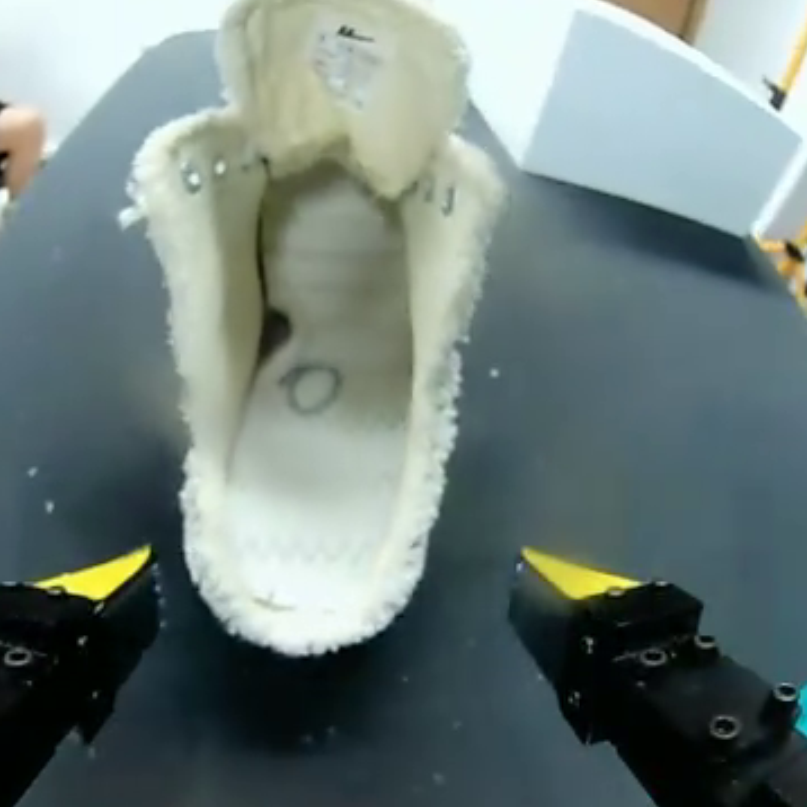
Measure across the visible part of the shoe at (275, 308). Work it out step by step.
Real size ≈ 7.9 cm
Edges: (168, 286), (459, 346)
Size in the image = √((459 - 168)² + (346 - 286)²) = 297 px
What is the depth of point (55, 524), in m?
0.15
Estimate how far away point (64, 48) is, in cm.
107.7
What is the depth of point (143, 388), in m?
0.19
